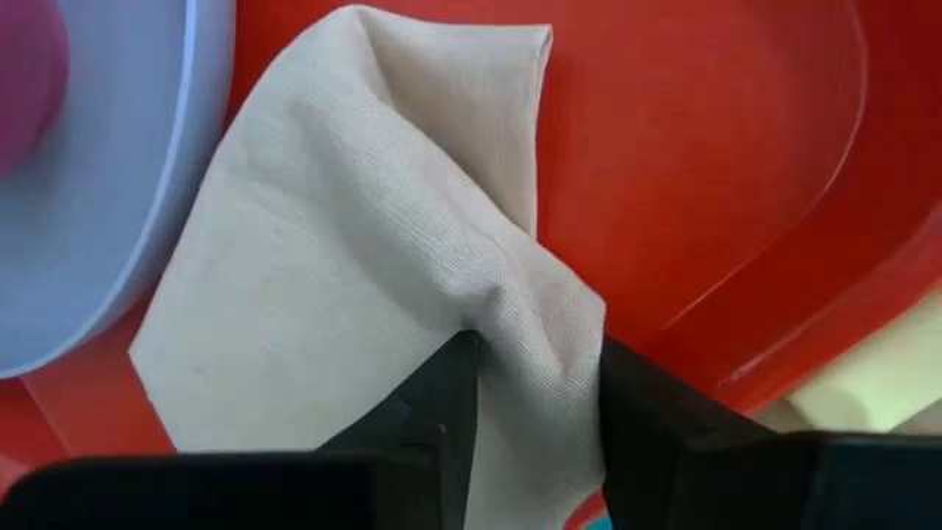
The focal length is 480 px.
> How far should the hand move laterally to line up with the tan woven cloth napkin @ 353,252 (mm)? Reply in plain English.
Laterally, the tan woven cloth napkin @ 353,252 lies away from the gripper tips by 45 mm to the left.
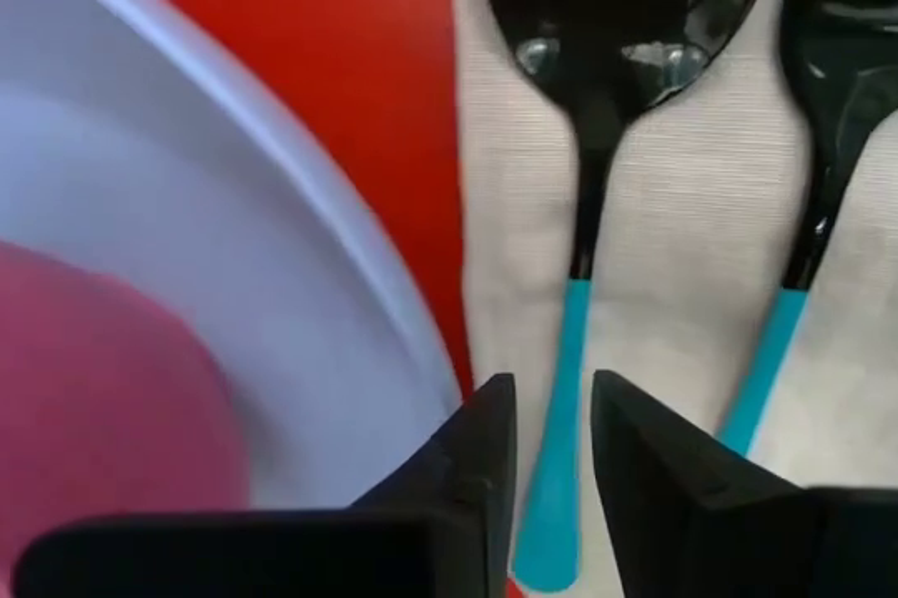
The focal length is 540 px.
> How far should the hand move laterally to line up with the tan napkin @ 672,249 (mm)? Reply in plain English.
Laterally, the tan napkin @ 672,249 lies away from the gripper tips by 22 mm to the right.
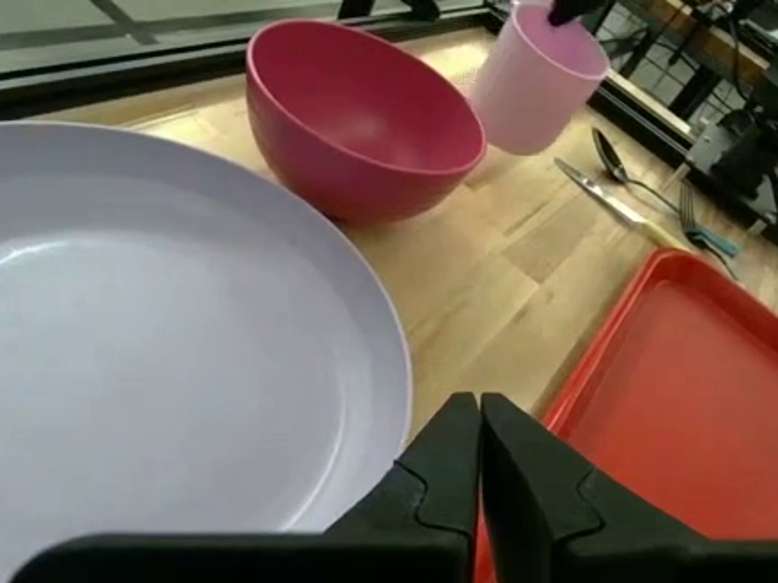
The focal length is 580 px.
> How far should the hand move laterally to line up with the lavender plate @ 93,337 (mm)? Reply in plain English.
Laterally, the lavender plate @ 93,337 lies away from the gripper tips by 162 mm to the left.
